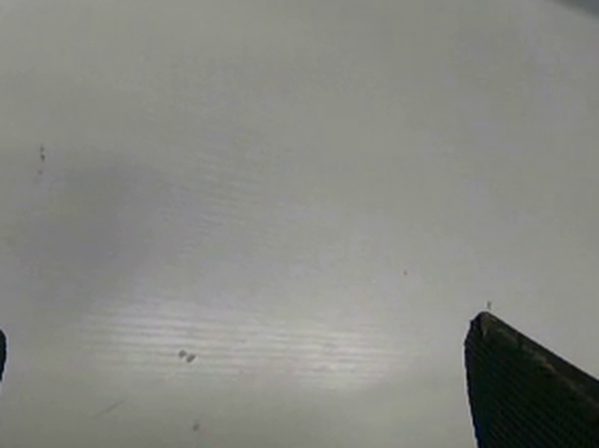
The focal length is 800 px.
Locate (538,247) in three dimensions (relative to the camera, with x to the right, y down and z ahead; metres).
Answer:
(0.140, 0.014, 0.477)

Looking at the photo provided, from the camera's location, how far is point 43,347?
0.350m

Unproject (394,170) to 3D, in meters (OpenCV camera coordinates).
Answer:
(0.048, -0.027, 0.413)

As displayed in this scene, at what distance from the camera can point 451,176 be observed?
1.415 feet

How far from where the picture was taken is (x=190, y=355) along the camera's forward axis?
15.20 inches

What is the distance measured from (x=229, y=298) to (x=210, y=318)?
1.3 cm

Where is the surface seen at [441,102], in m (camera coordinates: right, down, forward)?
(0.072, -0.062, 0.415)

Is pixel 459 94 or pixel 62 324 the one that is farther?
pixel 459 94

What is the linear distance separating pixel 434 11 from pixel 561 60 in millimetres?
92

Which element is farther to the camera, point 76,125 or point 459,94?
point 459,94

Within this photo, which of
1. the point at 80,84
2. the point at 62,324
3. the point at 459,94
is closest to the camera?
the point at 80,84

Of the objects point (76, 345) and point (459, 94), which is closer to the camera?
point (76, 345)

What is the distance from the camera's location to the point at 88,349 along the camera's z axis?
36.0 centimetres

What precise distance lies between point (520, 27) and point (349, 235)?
0.143 metres

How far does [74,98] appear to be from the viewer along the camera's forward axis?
32.7cm

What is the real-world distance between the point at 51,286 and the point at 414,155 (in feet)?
0.631

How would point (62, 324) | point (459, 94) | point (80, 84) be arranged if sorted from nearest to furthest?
point (80, 84)
point (62, 324)
point (459, 94)

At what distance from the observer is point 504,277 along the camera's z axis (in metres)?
0.471

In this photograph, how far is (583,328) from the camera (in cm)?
51.6

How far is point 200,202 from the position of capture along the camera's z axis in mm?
367

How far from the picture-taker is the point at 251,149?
37.2 cm

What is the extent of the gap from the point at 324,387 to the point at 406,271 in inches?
3.00

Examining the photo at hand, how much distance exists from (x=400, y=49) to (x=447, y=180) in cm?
7.7
